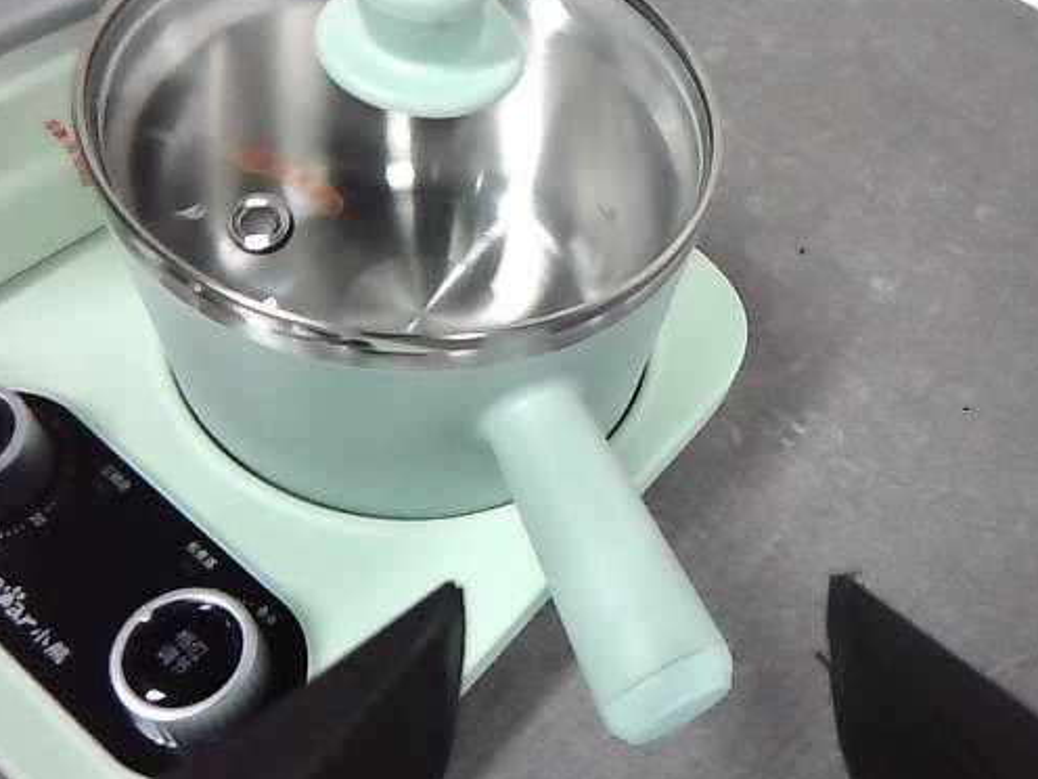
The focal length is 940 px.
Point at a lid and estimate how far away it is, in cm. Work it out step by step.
Pixel: (235, 156)
Edge pixels: (75, 122), (713, 140)
Span in pixels = √((713 - 75)² + (140 - 122)²) = 638 px
True span ≈ 15.3 cm
Distance from the camera = focal length · true span / span in pixels = 940 · 15.3 / 638 = 22.5 cm
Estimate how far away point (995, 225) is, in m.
0.484
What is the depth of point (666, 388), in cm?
31.9
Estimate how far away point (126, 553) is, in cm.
25.3
